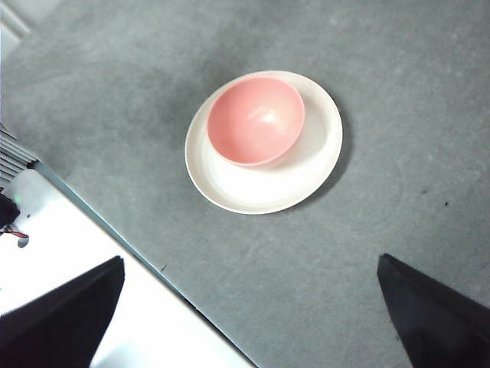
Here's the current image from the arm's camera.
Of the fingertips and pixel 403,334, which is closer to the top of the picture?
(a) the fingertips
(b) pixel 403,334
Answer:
(a)
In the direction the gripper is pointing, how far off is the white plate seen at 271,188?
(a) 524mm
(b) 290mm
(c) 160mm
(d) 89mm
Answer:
(b)
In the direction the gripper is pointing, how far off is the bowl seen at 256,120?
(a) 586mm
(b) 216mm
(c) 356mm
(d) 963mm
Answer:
(c)
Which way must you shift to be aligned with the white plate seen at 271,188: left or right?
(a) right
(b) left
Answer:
(a)
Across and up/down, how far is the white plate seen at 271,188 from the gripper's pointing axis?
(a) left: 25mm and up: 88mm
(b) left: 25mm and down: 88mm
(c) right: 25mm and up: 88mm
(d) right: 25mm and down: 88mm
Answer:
(d)
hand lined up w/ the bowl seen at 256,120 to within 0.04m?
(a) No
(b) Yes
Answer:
(b)
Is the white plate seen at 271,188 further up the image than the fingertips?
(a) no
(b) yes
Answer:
(b)
